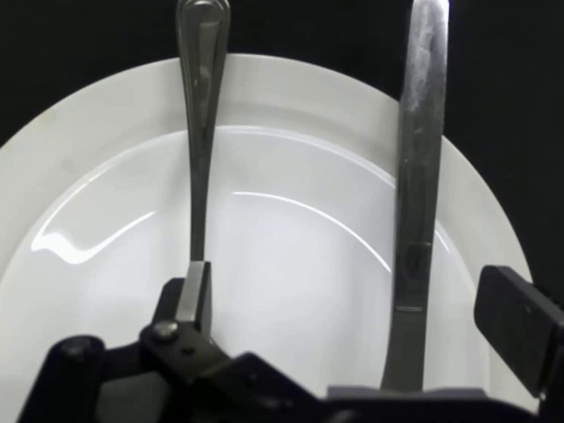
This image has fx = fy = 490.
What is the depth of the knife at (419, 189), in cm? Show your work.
Actual size ≈ 1.5 cm
Edge pixels: (396, 188), (438, 190)
Size in pixels = √((438 − 396)² + (190 − 188)²) = 42 px
Depth = focal length × actual size / size in pixels = 490 × 1.5 / 42 = 17.5 cm
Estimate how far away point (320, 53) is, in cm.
19.7
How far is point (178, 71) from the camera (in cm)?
17.9
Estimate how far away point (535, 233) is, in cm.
20.5
